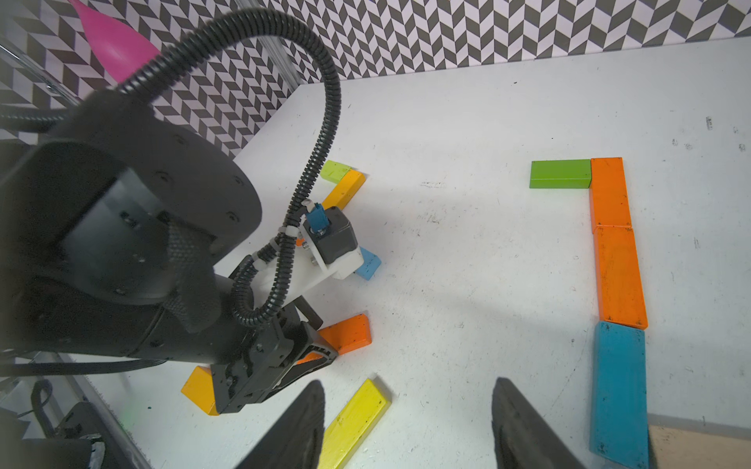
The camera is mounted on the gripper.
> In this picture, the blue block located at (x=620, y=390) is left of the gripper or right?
The blue block located at (x=620, y=390)? right.
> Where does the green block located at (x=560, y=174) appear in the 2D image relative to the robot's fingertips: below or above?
The green block located at (x=560, y=174) appears above the robot's fingertips in the 2D image.
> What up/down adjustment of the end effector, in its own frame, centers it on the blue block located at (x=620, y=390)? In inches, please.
Shift 3.2 inches down.
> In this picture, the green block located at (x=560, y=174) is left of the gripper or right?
The green block located at (x=560, y=174)? right.
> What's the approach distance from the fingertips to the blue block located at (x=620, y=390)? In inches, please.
About 2.4 inches, forward only.
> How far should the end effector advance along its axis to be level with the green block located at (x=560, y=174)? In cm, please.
It's 23.3 centimeters.
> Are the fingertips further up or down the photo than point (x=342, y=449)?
The fingertips are further up in the photo.
